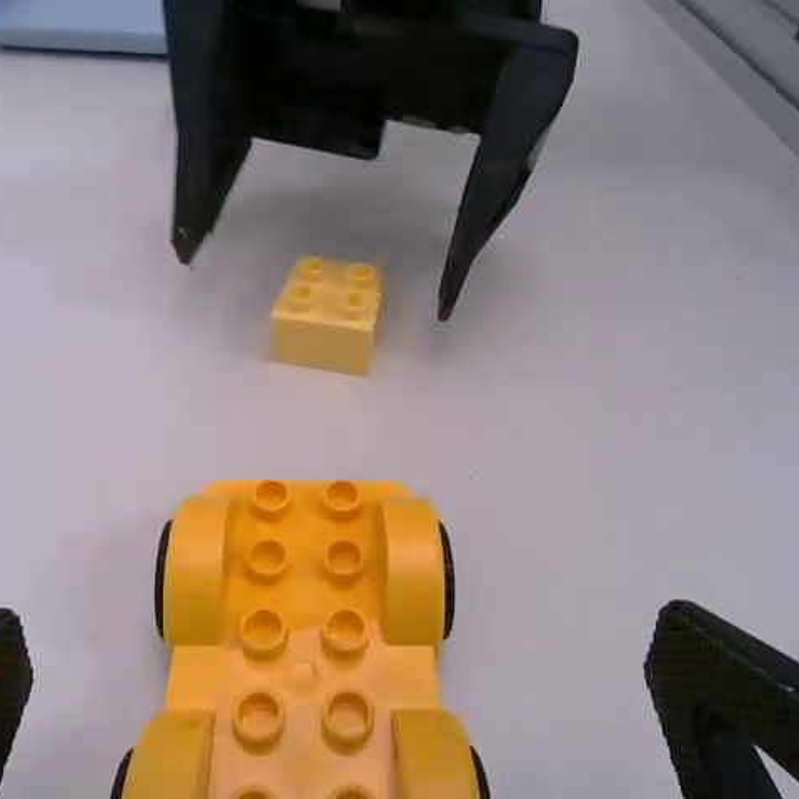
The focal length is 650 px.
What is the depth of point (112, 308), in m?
0.233
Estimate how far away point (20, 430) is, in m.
0.191
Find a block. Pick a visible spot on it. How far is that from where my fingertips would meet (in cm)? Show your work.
Where the fingertips would meet: pixel (340, 641), depth: about 9.5 cm
Block: pixel (327, 318), depth: about 20.2 cm
Forward = object depth - fingertip depth = 20.2 - 9.5 = 10.7 cm
Right of the fingertips: about -0.4 cm
Down from the fingertips: about -6.1 cm
Distance = sqrt(forward^2 + right^2 + down^2) = sqrt(10.7^2 + (-0.4)^2 + (-6.1)^2) = 12.3 cm
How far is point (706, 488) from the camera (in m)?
0.188
